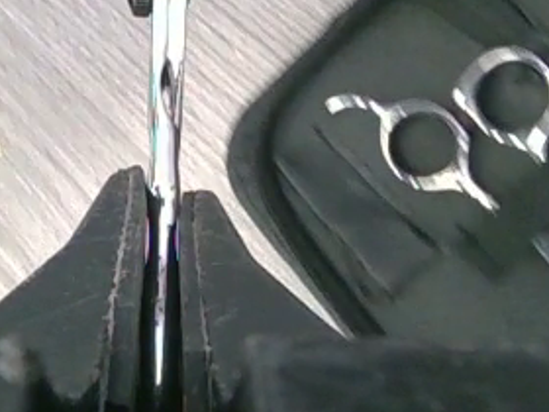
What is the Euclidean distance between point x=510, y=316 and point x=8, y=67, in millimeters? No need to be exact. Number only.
220
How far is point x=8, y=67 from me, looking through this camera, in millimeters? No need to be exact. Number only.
345
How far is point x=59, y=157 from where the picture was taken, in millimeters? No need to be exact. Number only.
332
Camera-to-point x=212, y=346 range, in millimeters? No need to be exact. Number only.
80
